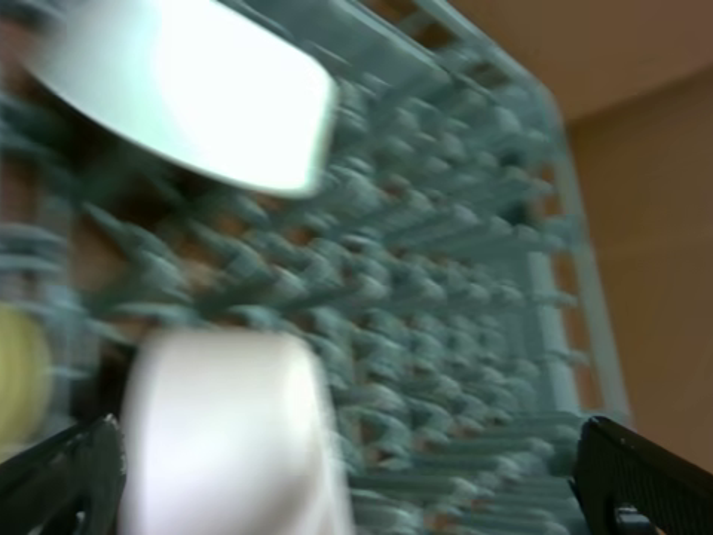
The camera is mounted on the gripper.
Input: Looking at this photo, what's the depth of the grey dish rack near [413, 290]? (in inches)
Output: 15.1
Input: need to line the fingers up with the grey dish rack, which way, left or right?
Output: right
